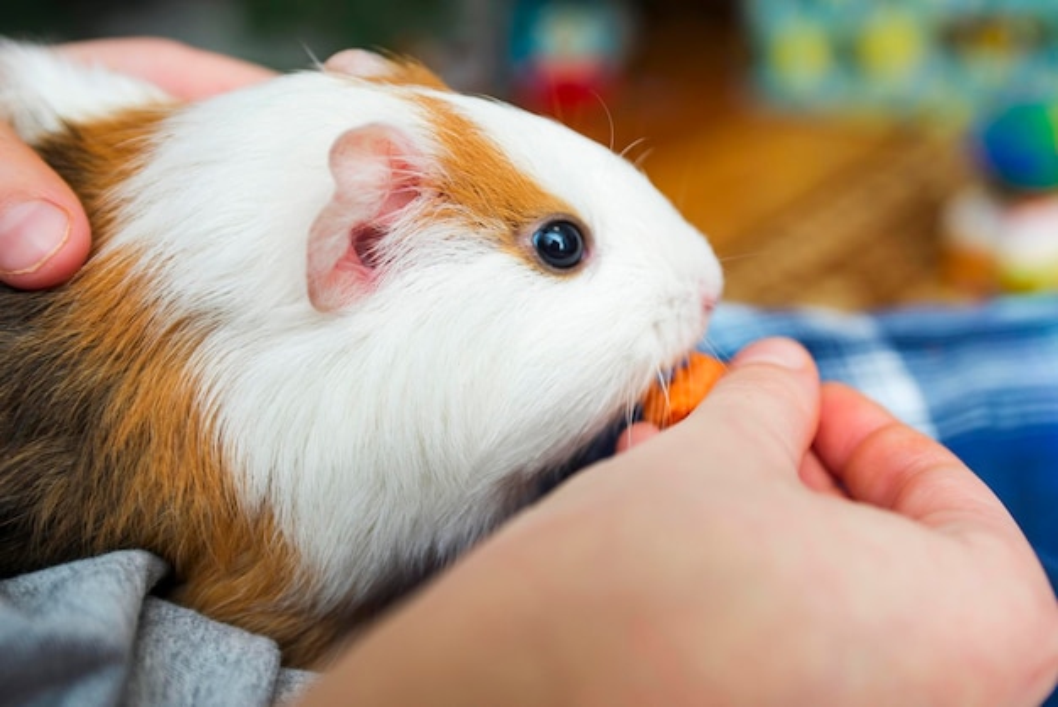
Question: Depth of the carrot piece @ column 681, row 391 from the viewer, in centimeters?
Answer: 24.2 cm.

